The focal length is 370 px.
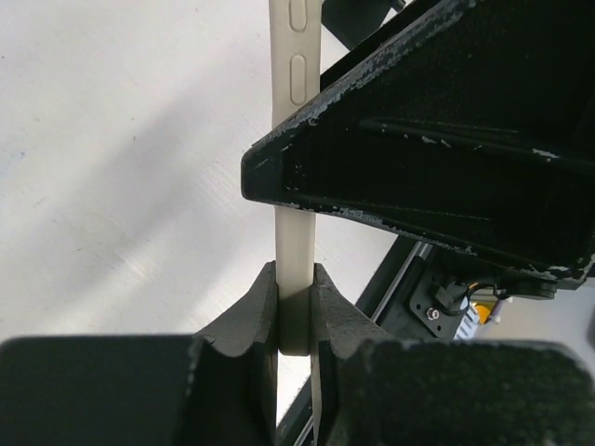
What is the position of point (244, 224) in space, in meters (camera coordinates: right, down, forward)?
(-0.050, -0.004, 0.335)

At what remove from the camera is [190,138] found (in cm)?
32.0

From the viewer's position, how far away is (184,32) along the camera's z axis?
1.077ft

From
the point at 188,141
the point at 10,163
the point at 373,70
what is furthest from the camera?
the point at 188,141

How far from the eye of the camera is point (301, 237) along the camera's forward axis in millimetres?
110

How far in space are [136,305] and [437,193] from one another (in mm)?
262

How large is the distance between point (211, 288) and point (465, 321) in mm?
319

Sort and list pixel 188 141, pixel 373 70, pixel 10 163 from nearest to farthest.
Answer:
pixel 373 70 < pixel 10 163 < pixel 188 141

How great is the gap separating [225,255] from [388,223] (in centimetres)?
24.6

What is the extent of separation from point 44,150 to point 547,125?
1.016ft

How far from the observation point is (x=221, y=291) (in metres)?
0.318

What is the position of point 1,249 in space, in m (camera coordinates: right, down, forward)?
(-0.206, 0.014, 0.249)

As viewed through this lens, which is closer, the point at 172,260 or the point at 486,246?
the point at 486,246

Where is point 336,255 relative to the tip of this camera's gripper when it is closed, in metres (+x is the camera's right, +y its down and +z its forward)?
(0.039, 0.011, 0.228)

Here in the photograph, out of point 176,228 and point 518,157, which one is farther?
point 176,228

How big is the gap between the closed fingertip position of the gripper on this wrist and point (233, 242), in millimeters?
188

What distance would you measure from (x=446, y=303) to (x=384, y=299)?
84mm

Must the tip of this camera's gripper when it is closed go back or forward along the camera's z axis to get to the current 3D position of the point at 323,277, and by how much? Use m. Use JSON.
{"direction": "back", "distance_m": 0.026}

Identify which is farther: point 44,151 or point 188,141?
point 188,141

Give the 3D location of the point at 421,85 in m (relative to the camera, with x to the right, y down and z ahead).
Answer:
(0.027, -0.031, 0.079)

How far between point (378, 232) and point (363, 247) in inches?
1.06

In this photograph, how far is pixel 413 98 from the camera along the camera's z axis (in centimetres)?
8.0

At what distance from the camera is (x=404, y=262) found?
0.419 meters

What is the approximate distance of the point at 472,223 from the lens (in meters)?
0.093

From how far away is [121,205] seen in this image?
28.8 centimetres

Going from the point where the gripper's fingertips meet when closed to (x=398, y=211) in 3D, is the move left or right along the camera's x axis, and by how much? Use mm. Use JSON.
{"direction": "right", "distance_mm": 27}

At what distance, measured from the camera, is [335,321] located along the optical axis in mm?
85
